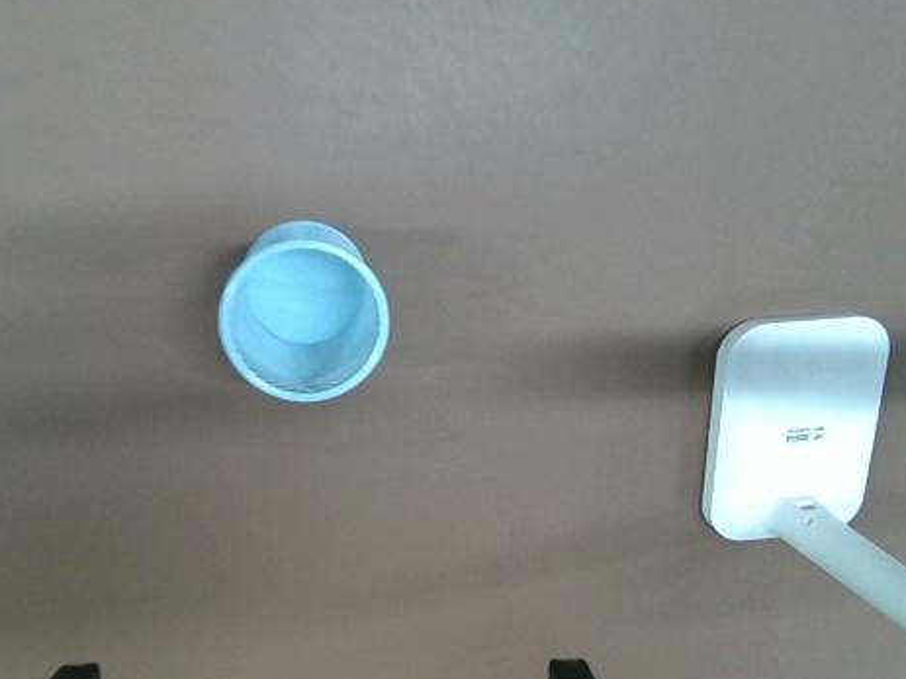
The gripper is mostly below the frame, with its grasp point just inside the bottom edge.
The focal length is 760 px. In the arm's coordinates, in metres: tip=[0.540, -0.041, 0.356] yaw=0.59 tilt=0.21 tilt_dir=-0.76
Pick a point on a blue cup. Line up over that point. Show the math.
Blue cup: pixel (306, 314)
Going straight down, the gripper lands at: (327, 320)
Error right in the picture ≈ -0.014 m
Error up in the picture ≈ 0.004 m
Picture right, in the arm's axes = (cos(yaw), sin(yaw)) = (cos(0.59), sin(0.59)) = (0.831, 0.556)
Picture up, in the arm's axes = (-sin(yaw), cos(yaw)) = (-0.556, 0.831)
Move = error right · picture right + error up · picture up = -0.014 · (0.831, 0.556) + 0.004 · (-0.556, 0.831) = (-0.014, -0.004) m
Target = tip + move = (0.540, -0.041) + (-0.014, -0.004) = (0.526, -0.045) m
Length of the move = √((-0.014)² + (-0.004)²) = 0.015 m
Lined up to begin with (within 0.02 m)? 0.015 < 0.02, so yes
